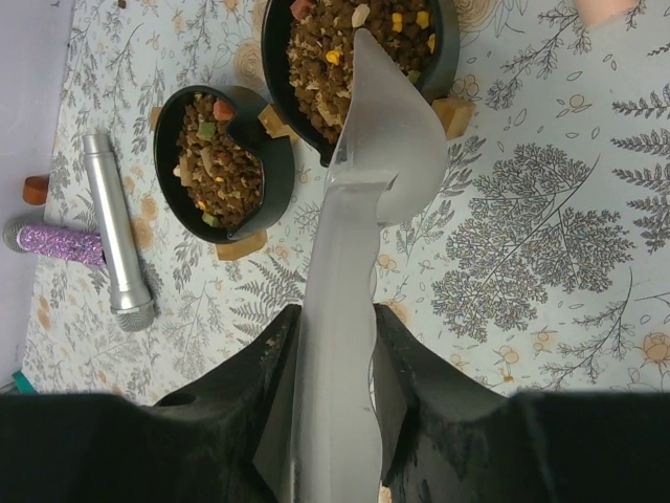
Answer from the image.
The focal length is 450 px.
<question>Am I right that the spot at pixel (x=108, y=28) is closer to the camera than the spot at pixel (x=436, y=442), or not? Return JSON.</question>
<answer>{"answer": false}</answer>
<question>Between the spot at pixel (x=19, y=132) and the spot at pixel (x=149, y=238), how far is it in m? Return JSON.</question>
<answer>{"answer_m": 0.220}</answer>
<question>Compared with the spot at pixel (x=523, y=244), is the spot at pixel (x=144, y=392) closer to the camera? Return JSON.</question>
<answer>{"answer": false}</answer>
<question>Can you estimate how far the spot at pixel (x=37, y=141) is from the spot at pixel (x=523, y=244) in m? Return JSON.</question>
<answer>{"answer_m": 0.608}</answer>
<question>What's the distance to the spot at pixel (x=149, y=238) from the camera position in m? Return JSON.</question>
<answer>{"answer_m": 0.536}</answer>
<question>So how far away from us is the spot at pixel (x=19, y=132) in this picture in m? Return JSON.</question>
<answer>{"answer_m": 0.564}</answer>
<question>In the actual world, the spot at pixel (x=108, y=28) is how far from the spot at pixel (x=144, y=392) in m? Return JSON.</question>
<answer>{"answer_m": 0.479}</answer>
